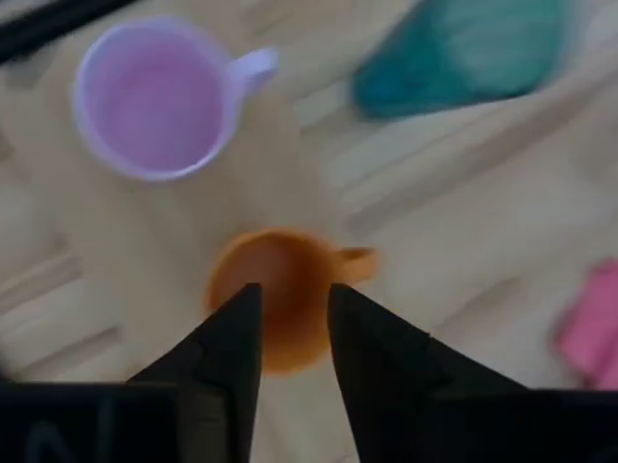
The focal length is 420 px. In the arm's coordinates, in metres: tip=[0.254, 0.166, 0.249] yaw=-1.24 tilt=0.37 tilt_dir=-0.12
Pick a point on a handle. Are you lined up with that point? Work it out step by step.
Handle: at (251, 70)
Where the gripper would land: (240, 262)
Offset right in the image ~ 0.007 m
Offset up in the image ~ 0.114 m
Image right, in the arm's axes = (cos(yaw), sin(yaw)) = (cos(-1.24), sin(-1.24)) = (0.325, -0.946)
Image up, in the arm's axes = (-sin(yaw), cos(yaw)) = (0.946, 0.325)
Move = offset right * image right + offset up * image up = 0.007 * (0.325, -0.946) + 0.114 * (0.946, 0.325) = (0.110, 0.030) m
New position = tip + move = (0.254, 0.166) + (0.110, 0.030) = (0.364, 0.196) m
Length of the move = sqrt(0.110**2 + 0.030**2) = 0.114 m
Lined up (within 0.02 m)? 0.114 >= 0.02, so no
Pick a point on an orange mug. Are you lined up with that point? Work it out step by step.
Orange mug: at (277, 257)
Where the gripper would land: (240, 262)
Offset right in the image ~ 0.026 m
Offset up in the image ~ 0.002 m
Image right, in the arm's axes = (cos(yaw), sin(yaw)) = (cos(-1.24), sin(-1.24)) = (0.325, -0.946)
Image up, in the arm's axes = (-sin(yaw), cos(yaw)) = (0.946, 0.325)
Move = offset right * image right + offset up * image up = 0.026 * (0.325, -0.946) + 0.002 * (0.946, 0.325) = (0.010, -0.024) m
New position = tip + move = (0.254, 0.166) + (0.010, -0.024) = (0.264, 0.142) m
Length of the move = sqrt(0.010**2 + (-0.024)**2) = 0.026 m
Lined up (within 0.02 m)? 0.026 >= 0.02, so no
